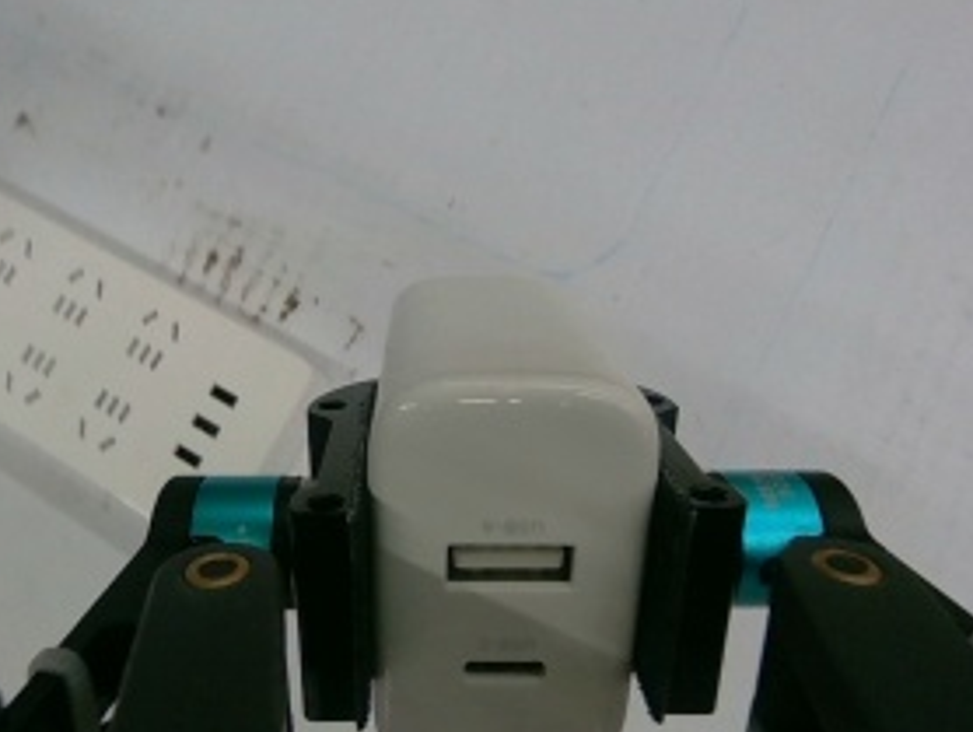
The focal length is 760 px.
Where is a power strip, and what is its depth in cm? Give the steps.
Position in the image: (152, 390)
Opposite edges: (33, 439), (130, 264)
Size in the image = √((130 − 33)² + (439 − 264)²) = 200 px
Real size ≈ 8.4 cm
Depth = focal length × real size ÷ size in the image = 760 × 8.4 ÷ 200 = 31.9 cm
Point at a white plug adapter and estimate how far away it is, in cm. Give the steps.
Position in the image: (516, 425)
Opposite edges: (376, 527), (645, 527)
Size in the image = 645 − 376 = 269 px
Real size ≈ 3.0 cm
Depth = focal length × real size ÷ size in the image = 760 × 3.0 ÷ 269 = 8.5 cm
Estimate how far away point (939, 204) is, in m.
0.31
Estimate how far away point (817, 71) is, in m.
0.33
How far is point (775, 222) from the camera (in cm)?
31.4
